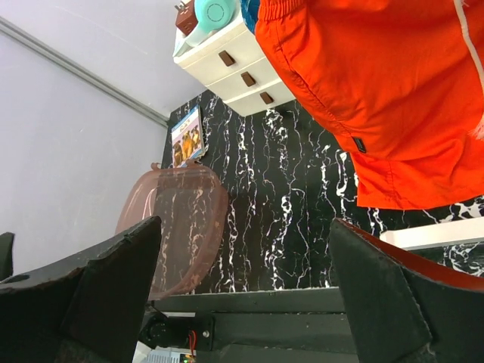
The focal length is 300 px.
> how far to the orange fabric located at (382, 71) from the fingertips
The distance from the fingertips to the orange fabric located at (382, 71) is 0.338 m.
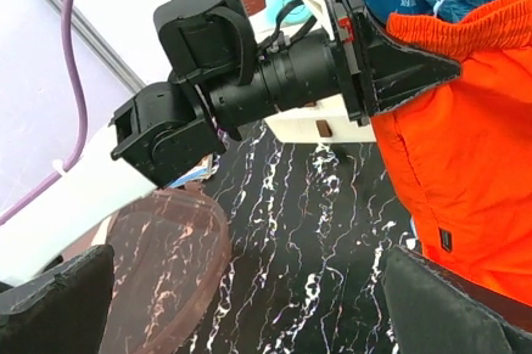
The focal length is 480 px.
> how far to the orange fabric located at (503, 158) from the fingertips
The distance from the fingertips to the orange fabric located at (503, 158) is 0.409 m.
